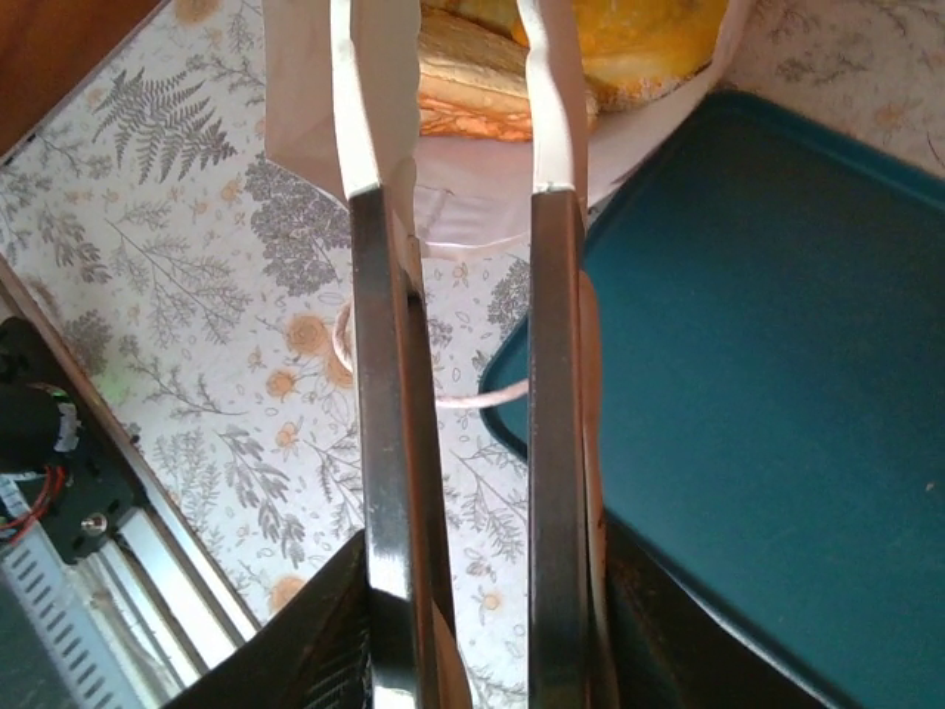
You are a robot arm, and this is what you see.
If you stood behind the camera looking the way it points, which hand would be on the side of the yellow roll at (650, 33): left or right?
right
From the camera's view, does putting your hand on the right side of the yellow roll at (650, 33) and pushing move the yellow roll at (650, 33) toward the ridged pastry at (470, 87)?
yes
